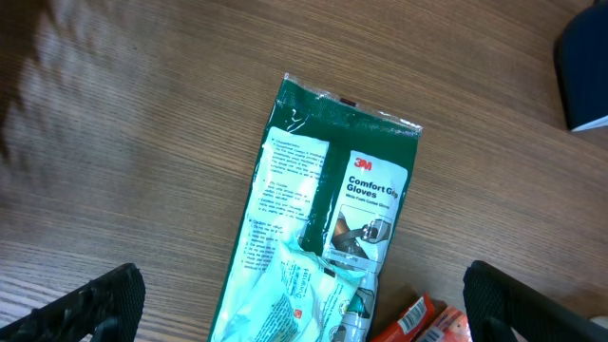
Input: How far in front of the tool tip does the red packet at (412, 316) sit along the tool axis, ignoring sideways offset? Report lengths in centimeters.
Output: 10.8
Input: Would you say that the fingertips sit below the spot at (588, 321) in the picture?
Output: no
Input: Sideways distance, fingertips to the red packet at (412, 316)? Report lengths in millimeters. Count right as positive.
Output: 91
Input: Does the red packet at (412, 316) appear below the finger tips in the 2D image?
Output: yes
